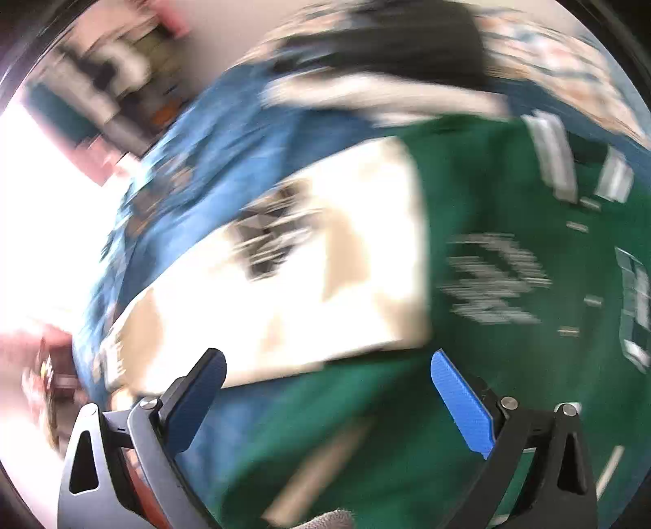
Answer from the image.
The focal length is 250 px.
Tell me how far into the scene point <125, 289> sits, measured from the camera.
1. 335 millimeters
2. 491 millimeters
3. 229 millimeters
1
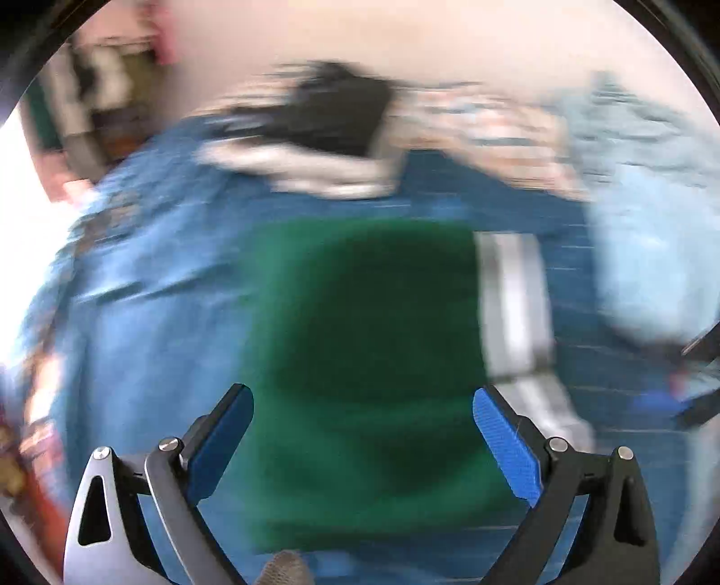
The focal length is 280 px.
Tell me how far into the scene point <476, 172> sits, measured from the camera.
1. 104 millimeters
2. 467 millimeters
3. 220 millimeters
2
